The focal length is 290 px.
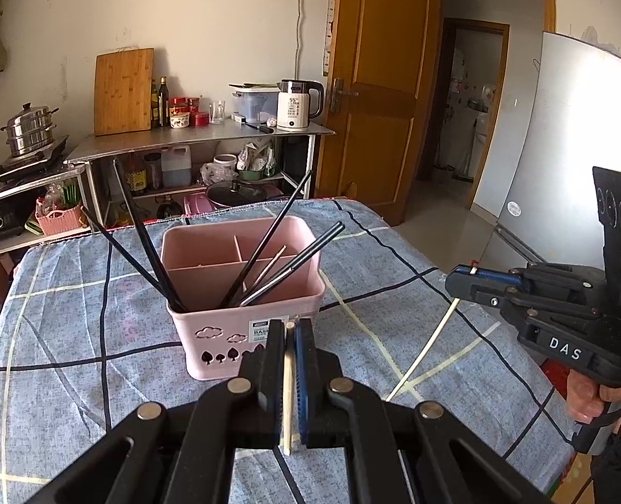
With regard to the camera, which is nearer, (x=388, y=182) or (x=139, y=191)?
(x=139, y=191)

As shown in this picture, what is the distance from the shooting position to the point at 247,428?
67mm

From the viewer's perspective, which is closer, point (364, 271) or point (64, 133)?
point (364, 271)

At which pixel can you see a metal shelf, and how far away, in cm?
(196, 136), 108.9 cm

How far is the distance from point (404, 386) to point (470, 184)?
13.078ft

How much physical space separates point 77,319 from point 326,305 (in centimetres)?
36.3

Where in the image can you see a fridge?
(576,140)

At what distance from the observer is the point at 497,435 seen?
0.246 metres

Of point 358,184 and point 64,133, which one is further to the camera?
point 358,184

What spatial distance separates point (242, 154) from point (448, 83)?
9.072 feet

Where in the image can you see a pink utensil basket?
(240, 301)

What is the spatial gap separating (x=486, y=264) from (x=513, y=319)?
1.052 meters

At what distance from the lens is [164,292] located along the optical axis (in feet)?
0.733

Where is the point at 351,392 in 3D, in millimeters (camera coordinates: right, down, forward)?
(12, 40, 76)

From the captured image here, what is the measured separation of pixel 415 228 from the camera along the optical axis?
2.179 meters

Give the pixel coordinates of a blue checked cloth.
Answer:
(65, 353)

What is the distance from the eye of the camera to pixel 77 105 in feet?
3.202

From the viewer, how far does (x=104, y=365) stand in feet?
0.860

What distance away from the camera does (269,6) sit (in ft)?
3.834

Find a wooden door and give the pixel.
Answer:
[377, 84]

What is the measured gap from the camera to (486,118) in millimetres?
3139

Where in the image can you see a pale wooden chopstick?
(288, 396)

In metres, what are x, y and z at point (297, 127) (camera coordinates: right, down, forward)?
(-0.049, -0.557, 1.224)
